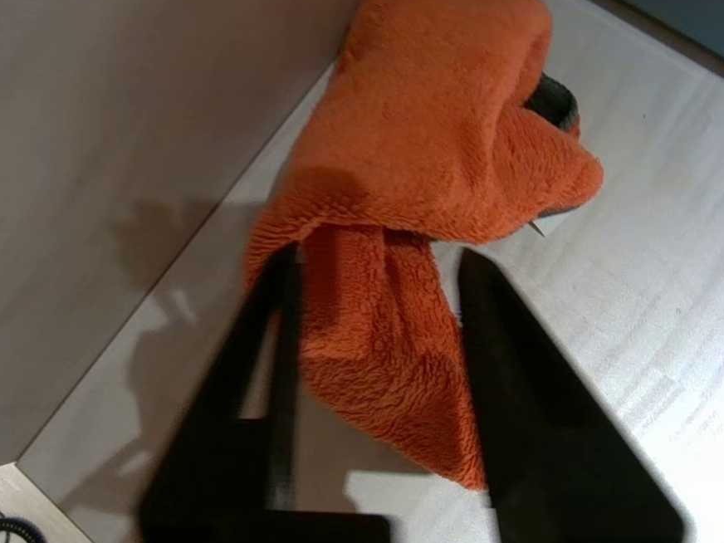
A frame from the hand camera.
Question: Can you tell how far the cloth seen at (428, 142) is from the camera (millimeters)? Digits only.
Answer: 155

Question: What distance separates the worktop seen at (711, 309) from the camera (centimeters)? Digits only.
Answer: 21.9

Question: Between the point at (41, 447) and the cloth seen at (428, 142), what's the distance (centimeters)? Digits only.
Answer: 20.6

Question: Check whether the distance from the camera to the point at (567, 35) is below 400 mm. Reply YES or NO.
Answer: YES

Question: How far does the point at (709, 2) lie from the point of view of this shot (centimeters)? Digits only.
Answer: 21.3

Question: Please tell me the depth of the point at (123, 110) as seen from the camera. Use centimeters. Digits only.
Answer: 14.8

